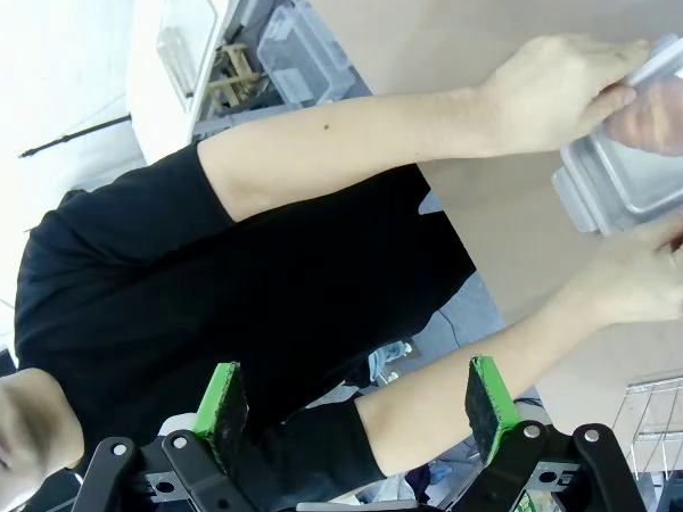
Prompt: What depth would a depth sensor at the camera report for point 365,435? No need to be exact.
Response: approximately 15 inches

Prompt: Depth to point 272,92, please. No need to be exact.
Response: approximately 82 inches

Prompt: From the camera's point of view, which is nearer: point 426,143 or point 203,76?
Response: point 426,143

